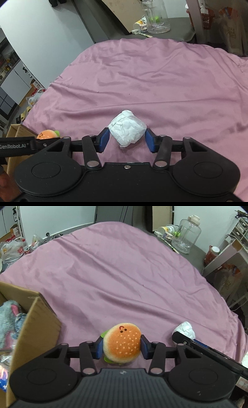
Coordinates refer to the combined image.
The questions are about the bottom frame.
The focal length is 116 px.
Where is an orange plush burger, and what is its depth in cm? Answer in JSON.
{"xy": [123, 343], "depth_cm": 12.1}
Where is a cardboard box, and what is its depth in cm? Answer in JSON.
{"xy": [35, 323], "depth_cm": 9.7}
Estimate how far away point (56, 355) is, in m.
0.079
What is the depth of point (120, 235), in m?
0.341
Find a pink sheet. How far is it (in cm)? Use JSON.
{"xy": [124, 276], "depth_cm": 25.1}
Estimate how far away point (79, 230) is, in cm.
32.7
